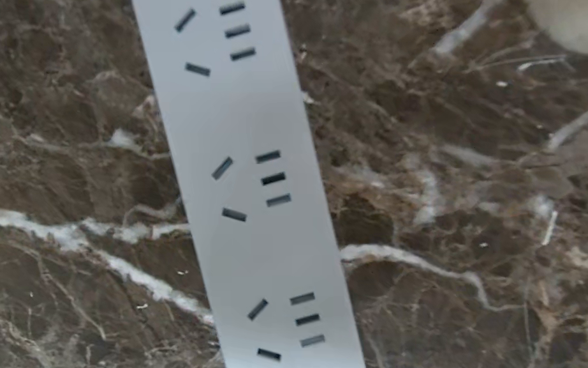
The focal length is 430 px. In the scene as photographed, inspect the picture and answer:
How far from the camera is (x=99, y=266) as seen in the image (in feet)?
0.510

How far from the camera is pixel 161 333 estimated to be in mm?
155

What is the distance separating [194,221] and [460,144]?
0.103 metres

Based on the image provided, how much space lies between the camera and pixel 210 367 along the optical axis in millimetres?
155

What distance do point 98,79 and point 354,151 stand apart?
3.84 inches

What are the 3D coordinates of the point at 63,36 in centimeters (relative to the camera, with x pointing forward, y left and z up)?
(16.1, 8.5, 5.0)

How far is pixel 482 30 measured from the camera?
0.171 meters

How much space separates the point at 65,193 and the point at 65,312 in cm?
4.3

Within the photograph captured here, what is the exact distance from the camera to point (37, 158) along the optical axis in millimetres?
157

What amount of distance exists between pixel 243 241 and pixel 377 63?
0.079 meters

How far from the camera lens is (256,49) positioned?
163 millimetres

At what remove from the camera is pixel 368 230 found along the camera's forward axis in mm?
163

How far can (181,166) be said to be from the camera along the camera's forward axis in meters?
0.158

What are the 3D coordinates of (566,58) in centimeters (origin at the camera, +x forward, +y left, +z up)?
(17.2, -9.9, 4.1)

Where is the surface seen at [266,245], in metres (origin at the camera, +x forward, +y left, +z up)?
(0.158, 0.011, -0.022)

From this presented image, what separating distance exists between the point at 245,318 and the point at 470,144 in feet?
0.340

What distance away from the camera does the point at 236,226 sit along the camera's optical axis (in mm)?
158
